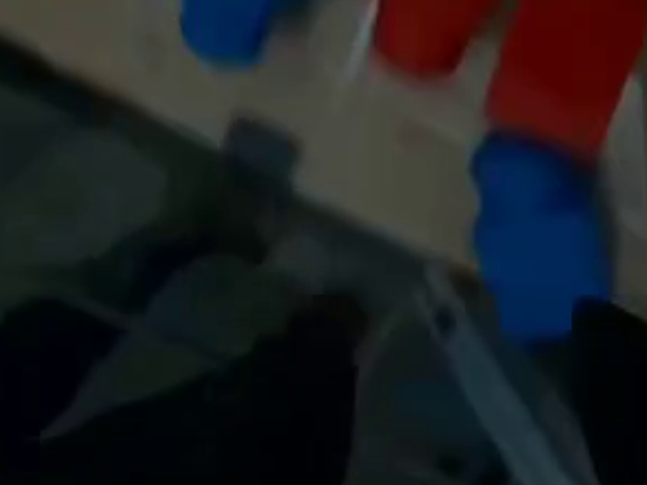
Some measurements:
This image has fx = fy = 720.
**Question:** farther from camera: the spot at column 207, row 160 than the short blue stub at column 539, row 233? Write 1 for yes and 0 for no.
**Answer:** 1

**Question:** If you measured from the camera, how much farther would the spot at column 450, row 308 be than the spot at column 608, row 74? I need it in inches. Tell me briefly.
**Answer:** Just about 3.3 inches.

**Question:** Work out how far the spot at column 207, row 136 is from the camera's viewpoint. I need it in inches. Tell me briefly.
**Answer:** Somewhere near 10.8 inches.

